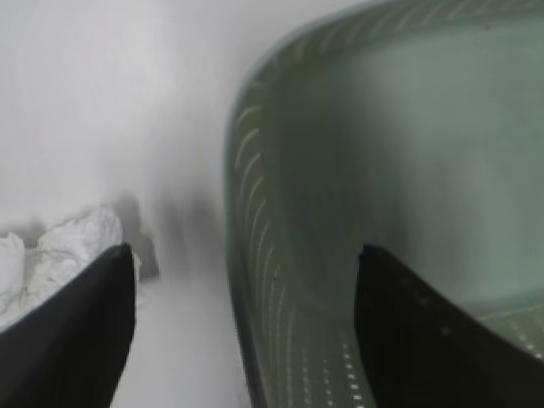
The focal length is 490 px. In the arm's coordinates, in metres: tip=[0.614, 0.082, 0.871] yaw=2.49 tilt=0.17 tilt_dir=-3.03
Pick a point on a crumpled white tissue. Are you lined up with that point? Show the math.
Crumpled white tissue: pixel (9, 272)
Spot straight below the gripper: (217, 178)
Error right in the picture ≈ -0.083 m
Error up in the picture ≈ -0.032 m
Picture right, in the arm's axes = (cos(yaw), sin(yaw)) = (cos(2.49), sin(2.49)) = (-0.795, 0.606)
Picture up, in the arm's axes = (-sin(yaw), cos(yaw)) = (-0.606, -0.795)
Move = error right · picture right + error up · picture up = -0.083 · (-0.795, 0.606) + (-0.032) · (-0.606, -0.795) = (0.085, -0.025) m
Goal = tip + move = (0.614, 0.082) + (0.085, -0.025) = (0.699, 0.057) m
Distance to move = √(0.085² + (-0.025)²) = 0.089 m
Lined up (within 0.02 m)? 0.089 ≥ 0.02, so no
